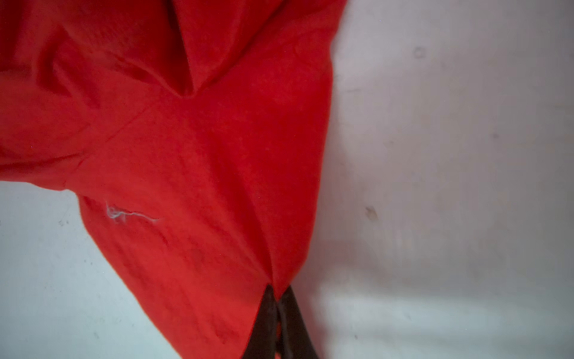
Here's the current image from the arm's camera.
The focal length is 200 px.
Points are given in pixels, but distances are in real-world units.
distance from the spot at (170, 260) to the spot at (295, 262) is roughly 87 mm
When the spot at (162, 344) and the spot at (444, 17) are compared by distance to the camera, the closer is the spot at (444, 17).
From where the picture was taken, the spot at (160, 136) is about 113 mm away.
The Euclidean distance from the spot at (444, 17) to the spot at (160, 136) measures 142 mm.
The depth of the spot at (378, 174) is 96 mm.
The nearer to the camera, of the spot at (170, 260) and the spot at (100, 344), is the spot at (170, 260).
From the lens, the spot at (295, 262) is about 103 mm away.
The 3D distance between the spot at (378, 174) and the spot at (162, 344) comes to 195 mm.
